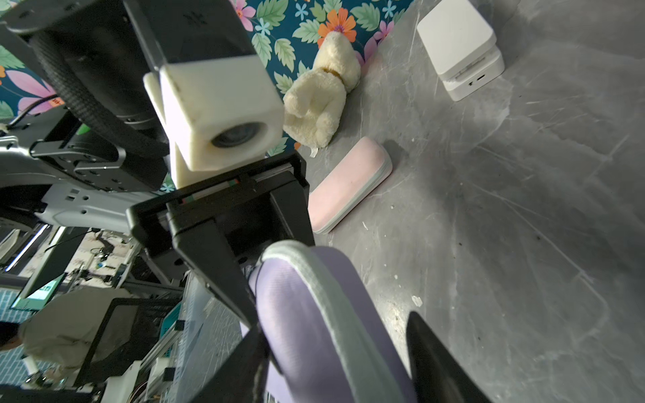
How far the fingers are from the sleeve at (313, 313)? 1.2 inches
